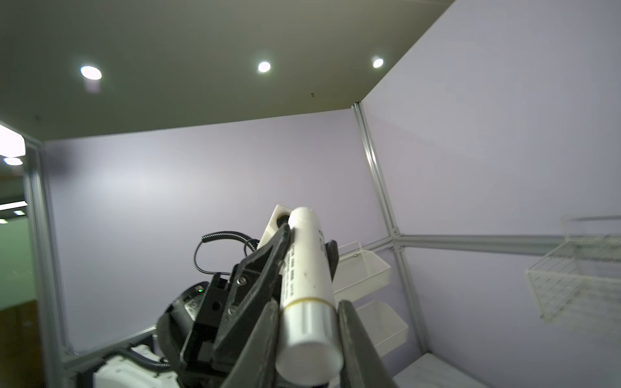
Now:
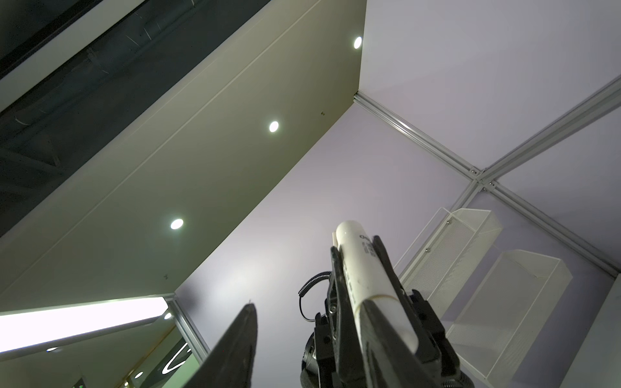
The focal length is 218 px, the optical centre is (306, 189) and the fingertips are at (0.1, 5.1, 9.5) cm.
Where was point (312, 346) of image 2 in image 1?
[192, 298]
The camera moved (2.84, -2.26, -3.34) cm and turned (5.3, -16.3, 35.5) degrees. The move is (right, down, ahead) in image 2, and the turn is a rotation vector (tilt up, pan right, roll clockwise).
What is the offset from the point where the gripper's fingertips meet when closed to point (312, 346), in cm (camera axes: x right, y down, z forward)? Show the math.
Match in image 1: (192, 298)
Lens distortion: small, but non-square pixels can throw off triangulation
Depth by eye ≈ 25.4 cm
Right of the camera ≈ 0.7 cm
Down from the camera ≈ 17.1 cm
From the fingertips = (right, down, depth) - fingertips = (0.7, 17.1, 25.4) - (0.1, 5.1, 9.5) = (0.6, 12.0, 15.9) cm
Between the fingers? no
